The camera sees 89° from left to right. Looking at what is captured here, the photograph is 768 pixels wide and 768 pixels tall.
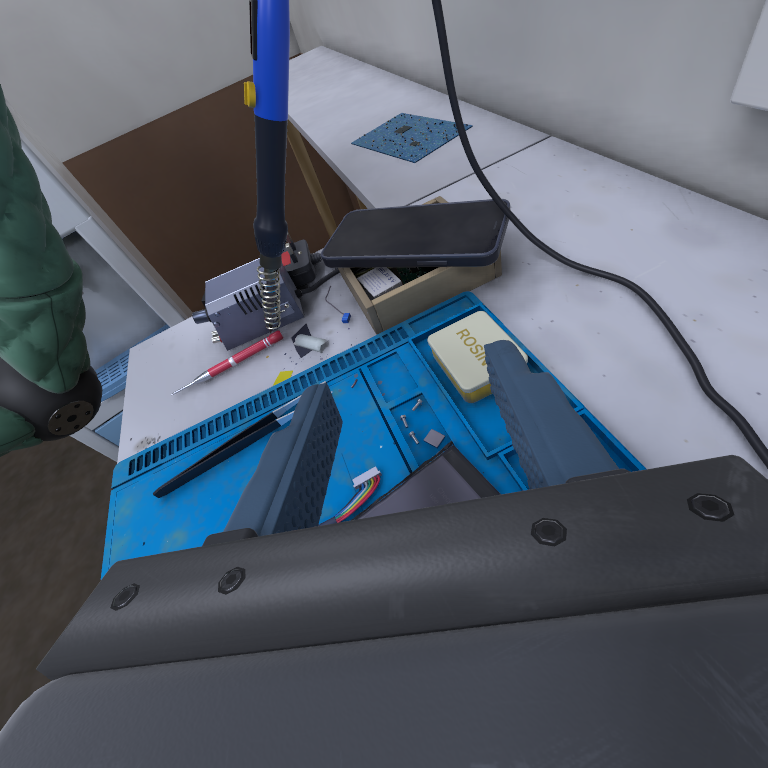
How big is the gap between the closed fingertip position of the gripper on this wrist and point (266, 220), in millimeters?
160

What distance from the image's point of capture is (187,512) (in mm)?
246

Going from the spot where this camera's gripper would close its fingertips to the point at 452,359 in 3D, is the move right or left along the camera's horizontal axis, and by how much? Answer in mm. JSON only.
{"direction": "right", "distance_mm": 33}

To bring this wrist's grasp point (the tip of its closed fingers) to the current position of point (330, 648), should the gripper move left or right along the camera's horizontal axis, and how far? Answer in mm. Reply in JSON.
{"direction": "left", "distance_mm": 17}

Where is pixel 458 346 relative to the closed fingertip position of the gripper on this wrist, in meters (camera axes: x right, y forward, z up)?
(0.038, 0.093, 0.024)

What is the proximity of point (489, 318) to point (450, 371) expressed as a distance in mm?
48

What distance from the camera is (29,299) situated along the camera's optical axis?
371 millimetres

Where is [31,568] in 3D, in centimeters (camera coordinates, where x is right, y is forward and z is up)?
(-108.9, 119.6, -57.0)

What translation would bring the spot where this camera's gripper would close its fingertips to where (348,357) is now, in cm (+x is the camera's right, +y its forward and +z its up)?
(-3.7, 14.2, 2.1)

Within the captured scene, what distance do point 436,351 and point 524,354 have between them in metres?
0.053

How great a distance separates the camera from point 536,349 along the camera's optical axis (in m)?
0.254

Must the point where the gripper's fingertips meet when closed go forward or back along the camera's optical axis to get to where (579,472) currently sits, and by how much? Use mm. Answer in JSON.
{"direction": "back", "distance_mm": 75}

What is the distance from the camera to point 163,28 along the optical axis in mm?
1178

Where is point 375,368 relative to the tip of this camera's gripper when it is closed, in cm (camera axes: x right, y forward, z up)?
(-1.6, 12.8, 1.2)

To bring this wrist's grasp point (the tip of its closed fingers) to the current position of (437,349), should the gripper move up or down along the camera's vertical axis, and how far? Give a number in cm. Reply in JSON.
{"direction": "up", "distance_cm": 2.3}

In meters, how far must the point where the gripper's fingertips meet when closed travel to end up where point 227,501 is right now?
0.159

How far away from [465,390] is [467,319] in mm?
57

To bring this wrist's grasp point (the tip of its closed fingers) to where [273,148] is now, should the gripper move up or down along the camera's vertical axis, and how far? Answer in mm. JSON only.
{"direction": "up", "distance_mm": 131}

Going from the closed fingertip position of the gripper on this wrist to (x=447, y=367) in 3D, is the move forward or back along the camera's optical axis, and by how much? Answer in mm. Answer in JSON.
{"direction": "forward", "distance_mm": 86}

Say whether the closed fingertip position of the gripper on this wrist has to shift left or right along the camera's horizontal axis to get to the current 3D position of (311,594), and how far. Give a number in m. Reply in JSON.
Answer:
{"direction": "left", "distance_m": 0.020}
